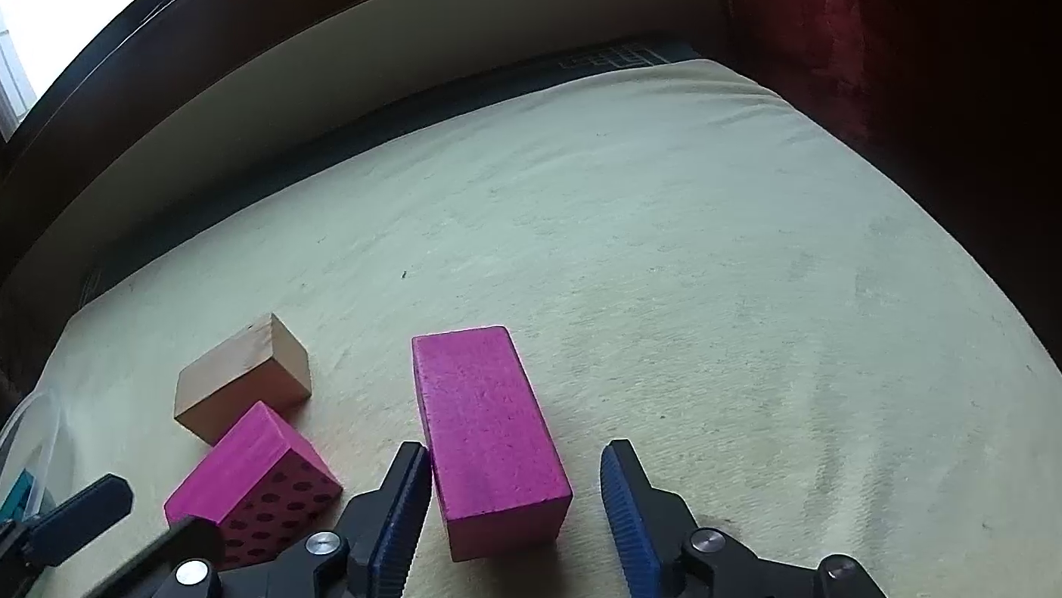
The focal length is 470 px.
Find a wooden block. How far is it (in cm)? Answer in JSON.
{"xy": [497, 467], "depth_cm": 10.7}
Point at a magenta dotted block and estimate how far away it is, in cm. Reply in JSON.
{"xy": [261, 484], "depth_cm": 12.7}
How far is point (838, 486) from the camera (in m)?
0.110
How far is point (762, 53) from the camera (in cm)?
31.6
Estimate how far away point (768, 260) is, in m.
0.176
